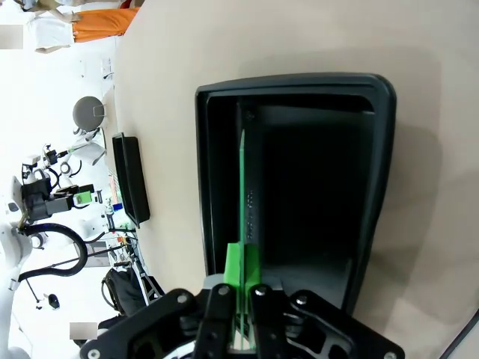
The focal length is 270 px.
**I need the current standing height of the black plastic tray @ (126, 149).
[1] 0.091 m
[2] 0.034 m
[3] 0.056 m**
2

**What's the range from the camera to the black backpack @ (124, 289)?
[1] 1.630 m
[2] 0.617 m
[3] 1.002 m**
1

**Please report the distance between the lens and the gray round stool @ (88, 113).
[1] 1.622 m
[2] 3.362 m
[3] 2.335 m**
1

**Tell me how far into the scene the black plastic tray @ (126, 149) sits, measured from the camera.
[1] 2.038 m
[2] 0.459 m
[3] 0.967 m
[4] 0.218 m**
2

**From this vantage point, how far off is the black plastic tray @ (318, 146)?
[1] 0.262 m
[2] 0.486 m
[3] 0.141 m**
3

